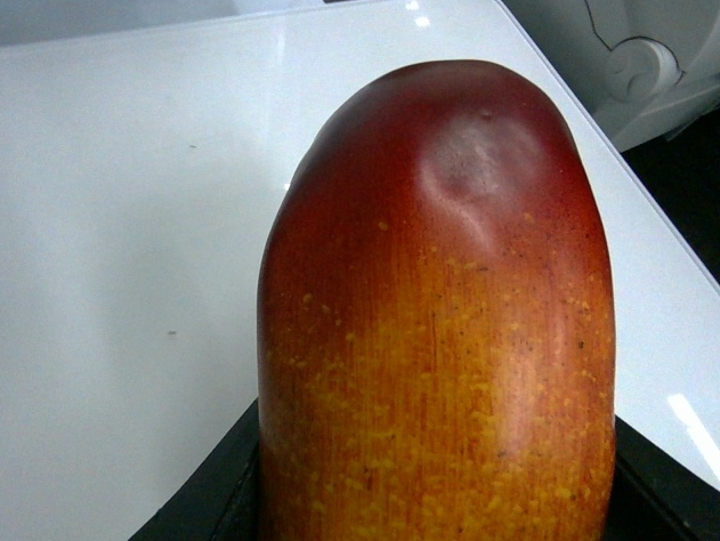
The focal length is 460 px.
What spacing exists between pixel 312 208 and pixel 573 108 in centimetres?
18.9

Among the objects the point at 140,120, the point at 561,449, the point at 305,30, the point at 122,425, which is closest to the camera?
the point at 561,449

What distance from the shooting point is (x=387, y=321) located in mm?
60

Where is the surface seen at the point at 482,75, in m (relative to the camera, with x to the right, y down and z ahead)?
(0.020, -0.033, 0.077)

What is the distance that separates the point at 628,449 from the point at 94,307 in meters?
0.16

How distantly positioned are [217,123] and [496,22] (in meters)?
0.15

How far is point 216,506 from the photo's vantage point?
2.54 inches

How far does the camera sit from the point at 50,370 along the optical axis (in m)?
0.15

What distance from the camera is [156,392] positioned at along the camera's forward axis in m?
0.15

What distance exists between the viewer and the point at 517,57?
0.754 feet

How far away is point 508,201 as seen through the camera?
0.07m

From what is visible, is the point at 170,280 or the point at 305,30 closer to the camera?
the point at 170,280

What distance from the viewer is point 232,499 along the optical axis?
0.222 ft

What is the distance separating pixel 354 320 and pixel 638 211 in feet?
0.60

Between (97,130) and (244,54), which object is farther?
(244,54)

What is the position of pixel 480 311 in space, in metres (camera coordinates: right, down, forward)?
(0.016, 0.005, 0.059)

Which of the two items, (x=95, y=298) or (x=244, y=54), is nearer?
(x=95, y=298)

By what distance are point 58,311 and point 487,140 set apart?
151mm

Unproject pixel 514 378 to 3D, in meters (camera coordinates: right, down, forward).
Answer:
(0.020, 0.014, 0.059)

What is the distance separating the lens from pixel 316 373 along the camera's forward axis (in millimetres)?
62

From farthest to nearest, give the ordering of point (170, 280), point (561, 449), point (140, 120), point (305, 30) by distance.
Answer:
point (305, 30)
point (140, 120)
point (170, 280)
point (561, 449)

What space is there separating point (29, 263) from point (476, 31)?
0.727ft

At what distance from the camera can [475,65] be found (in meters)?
0.08
